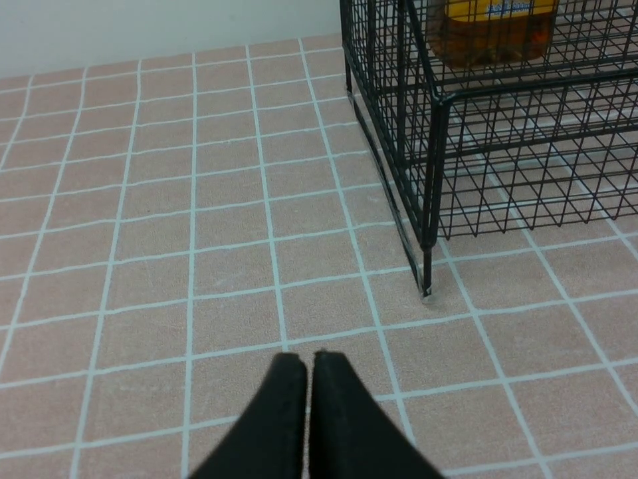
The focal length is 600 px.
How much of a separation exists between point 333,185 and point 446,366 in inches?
6.20

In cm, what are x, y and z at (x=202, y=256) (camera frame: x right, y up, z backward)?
(-7.0, -1.0, -35.8)

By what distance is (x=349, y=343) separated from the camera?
0.993 ft

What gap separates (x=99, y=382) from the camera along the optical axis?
0.293 m

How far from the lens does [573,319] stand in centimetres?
30.6

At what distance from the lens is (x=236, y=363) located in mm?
298

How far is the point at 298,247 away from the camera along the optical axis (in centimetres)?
35.9

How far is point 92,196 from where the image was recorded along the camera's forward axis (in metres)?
0.408

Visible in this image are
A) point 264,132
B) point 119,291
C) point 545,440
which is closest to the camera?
point 545,440

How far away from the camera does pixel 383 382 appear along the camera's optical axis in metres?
0.283

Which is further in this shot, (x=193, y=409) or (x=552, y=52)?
(x=552, y=52)

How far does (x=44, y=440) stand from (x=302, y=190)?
213 mm

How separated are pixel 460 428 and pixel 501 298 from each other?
0.083 meters

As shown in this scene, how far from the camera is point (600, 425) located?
0.263 metres

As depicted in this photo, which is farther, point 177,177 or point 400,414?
point 177,177

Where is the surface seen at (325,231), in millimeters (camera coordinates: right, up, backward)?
(4, 5, -367)

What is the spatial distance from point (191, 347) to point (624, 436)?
0.202 metres

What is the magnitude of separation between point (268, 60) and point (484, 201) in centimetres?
26.4

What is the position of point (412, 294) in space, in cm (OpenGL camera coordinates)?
(5.0, -3.0, -32.5)

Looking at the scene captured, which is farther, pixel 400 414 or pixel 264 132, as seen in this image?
pixel 264 132

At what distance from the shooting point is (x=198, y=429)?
27.1 centimetres

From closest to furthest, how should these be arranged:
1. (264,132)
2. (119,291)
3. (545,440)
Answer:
(545,440) < (119,291) < (264,132)

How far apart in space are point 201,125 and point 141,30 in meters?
0.135
